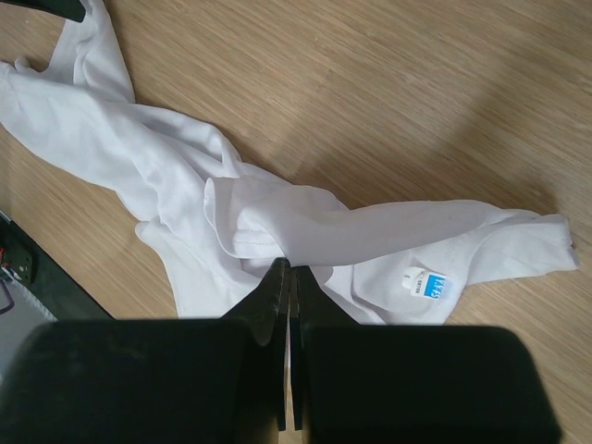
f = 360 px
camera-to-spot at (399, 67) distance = 227 mm
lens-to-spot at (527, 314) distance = 238 mm
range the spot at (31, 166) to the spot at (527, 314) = 563 mm
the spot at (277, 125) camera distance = 280 mm
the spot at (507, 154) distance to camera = 214 mm
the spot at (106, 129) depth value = 322 mm
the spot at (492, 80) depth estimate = 206 mm
